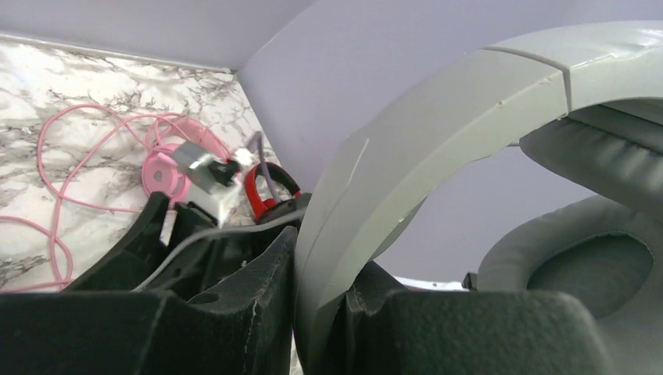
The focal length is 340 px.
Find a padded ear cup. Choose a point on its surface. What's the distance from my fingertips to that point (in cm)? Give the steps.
Where the fingertips would meet: pixel (318, 234), depth ≈ 14.9 cm
Padded ear cup: pixel (600, 148), depth ≈ 9.9 cm
Forward = object depth − fingertip depth = 9.9 − 14.9 = -5.0 cm
Right of the fingertips ≈ 8.6 cm
Down from the fingertips ≈ -3.2 cm
Total distance = √(forward² + right² + down²) = √((-5.0)² + 8.6² + (-3.2)²) = 10.4 cm
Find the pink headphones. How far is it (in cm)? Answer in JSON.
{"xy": [164, 180], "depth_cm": 52.7}
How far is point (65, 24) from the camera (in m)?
0.536
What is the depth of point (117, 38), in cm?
61.7
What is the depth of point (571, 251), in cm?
16.0
